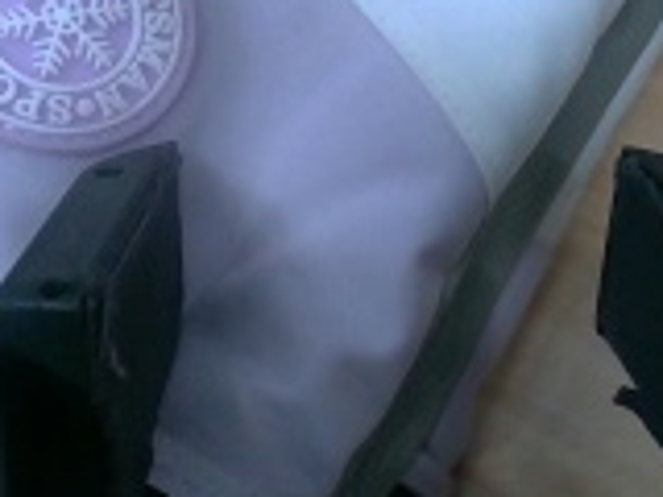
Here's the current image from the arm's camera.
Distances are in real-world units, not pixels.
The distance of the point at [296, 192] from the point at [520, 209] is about 54 mm.
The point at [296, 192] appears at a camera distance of 98 mm.
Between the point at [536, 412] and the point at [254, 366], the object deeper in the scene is the point at [536, 412].
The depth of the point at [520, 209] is 141 mm.
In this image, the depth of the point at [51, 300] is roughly 66 mm.
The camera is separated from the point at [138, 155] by 91 mm.
